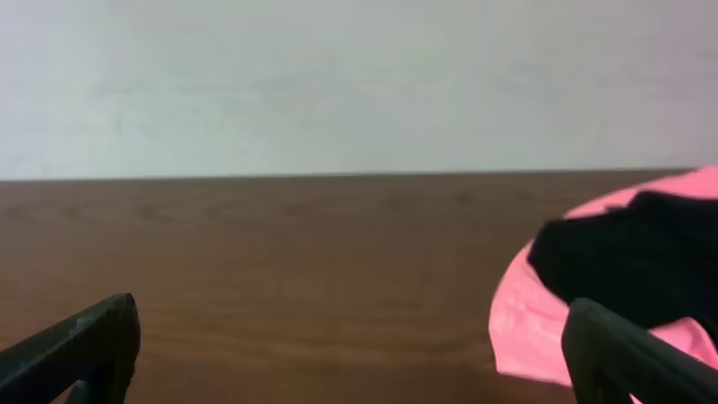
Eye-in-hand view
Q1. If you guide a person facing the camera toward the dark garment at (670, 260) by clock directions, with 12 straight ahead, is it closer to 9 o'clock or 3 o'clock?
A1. 9 o'clock

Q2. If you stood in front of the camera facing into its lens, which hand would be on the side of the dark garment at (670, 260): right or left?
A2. left

